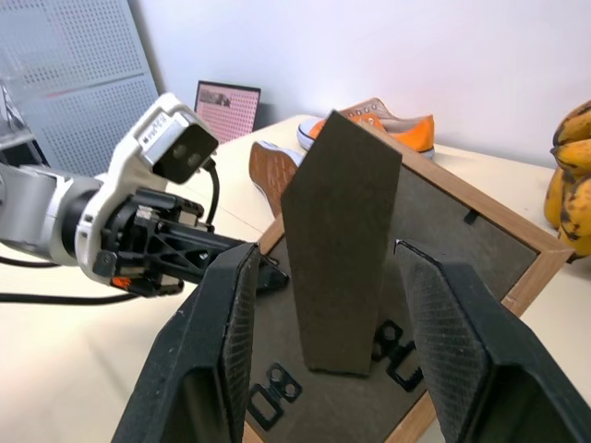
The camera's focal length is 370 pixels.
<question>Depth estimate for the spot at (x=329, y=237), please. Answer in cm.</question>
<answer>14.8</answer>
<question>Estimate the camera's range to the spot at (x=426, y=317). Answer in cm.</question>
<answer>8.3</answer>
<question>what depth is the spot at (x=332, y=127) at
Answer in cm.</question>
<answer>13.1</answer>
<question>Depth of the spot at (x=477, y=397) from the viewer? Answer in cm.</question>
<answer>6.2</answer>
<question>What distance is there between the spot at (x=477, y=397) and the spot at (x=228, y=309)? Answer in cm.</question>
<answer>4.6</answer>
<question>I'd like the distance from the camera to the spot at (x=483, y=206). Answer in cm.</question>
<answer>16.9</answer>
